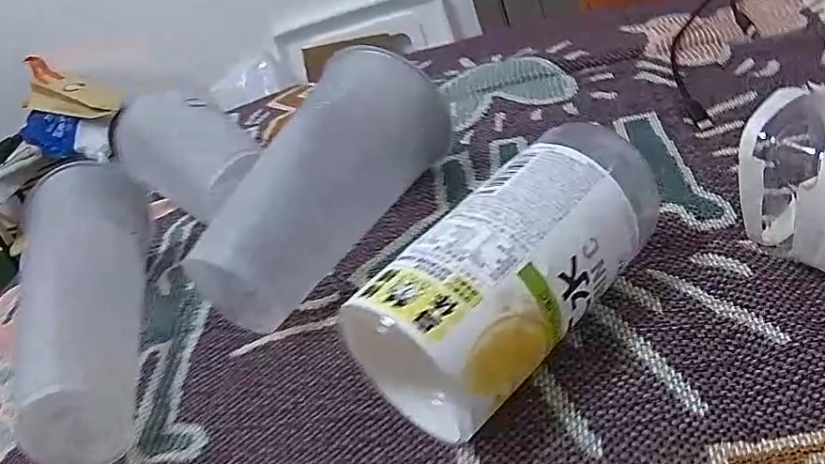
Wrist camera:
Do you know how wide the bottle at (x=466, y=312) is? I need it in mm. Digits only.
57
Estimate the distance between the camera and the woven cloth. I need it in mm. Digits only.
215
